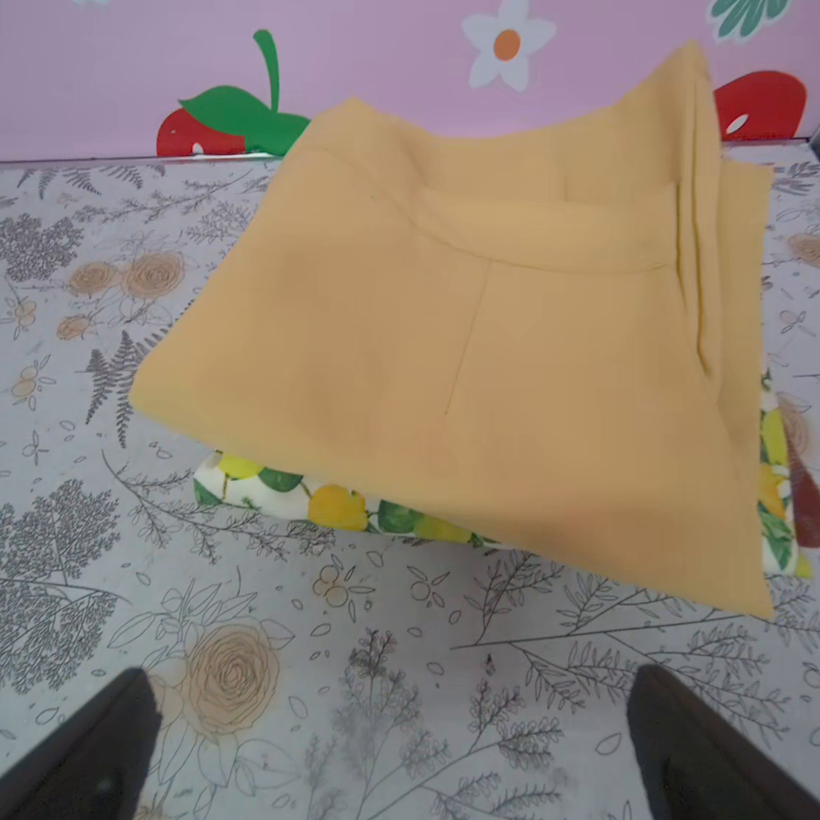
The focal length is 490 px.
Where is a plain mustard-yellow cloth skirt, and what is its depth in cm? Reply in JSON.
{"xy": [458, 332], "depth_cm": 20.6}
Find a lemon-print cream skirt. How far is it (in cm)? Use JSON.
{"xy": [345, 509], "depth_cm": 18.8}
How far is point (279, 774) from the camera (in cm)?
18.6
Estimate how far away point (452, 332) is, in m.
0.205
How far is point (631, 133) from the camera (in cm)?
24.8
